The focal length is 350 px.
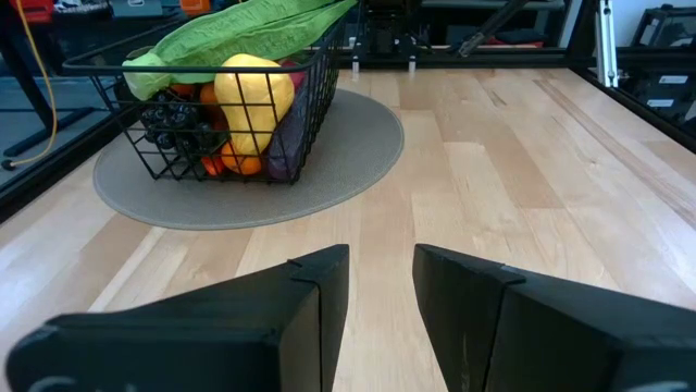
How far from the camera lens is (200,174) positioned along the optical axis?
0.423 metres

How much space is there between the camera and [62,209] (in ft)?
1.211

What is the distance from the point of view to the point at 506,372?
0.062 metres

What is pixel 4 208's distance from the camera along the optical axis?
36.0 centimetres

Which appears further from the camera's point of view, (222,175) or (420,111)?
(420,111)

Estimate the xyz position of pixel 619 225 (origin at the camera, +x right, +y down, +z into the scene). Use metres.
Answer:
(0.256, 0.027, 0.332)

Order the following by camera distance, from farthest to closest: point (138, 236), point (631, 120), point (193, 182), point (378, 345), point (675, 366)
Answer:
point (631, 120)
point (193, 182)
point (138, 236)
point (378, 345)
point (675, 366)

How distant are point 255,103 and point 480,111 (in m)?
0.377

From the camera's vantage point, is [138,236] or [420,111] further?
[420,111]

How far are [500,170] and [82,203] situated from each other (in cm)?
47.4

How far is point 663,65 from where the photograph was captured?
0.704 metres

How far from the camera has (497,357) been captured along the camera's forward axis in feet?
0.213

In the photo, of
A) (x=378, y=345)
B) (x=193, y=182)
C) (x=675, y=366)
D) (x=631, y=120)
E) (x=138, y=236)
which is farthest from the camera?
(x=631, y=120)

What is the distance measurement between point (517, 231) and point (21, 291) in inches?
16.75

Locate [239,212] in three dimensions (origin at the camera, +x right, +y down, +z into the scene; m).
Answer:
(-0.115, 0.015, 0.362)

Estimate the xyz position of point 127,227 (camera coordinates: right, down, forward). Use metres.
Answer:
(-0.221, 0.029, 0.345)

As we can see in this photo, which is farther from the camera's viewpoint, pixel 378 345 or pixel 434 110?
pixel 434 110

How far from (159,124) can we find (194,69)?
98 mm

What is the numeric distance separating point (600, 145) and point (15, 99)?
3817 mm

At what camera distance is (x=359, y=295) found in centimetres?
27.3

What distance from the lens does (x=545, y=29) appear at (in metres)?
1.019

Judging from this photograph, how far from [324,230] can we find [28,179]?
1.129 ft

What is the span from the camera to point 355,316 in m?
0.257
